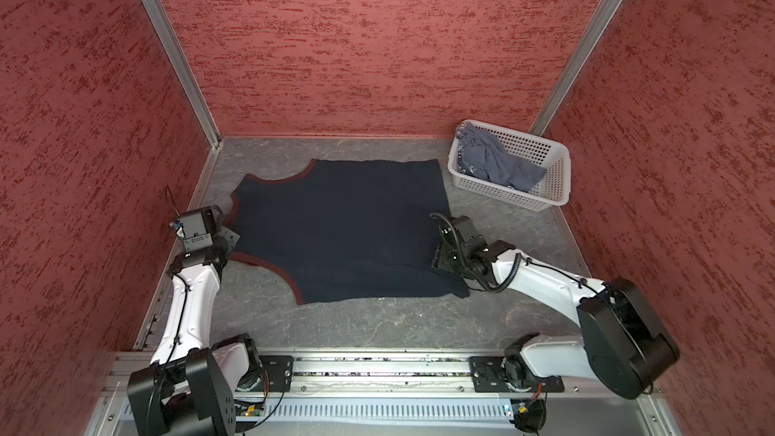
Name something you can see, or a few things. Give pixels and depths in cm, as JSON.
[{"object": "grey blue tank top", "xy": [480, 154], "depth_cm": 103.7}, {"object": "white plastic laundry basket", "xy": [511, 166], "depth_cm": 109.3}]
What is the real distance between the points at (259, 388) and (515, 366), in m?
0.54
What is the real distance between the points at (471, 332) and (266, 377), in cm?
49.6
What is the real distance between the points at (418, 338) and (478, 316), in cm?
16.9
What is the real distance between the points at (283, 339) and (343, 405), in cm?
19.7
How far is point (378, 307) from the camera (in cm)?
85.3
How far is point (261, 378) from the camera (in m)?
0.74
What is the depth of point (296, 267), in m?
0.89
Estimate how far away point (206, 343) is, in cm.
44.8
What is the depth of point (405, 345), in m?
0.80
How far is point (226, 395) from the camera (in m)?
0.43
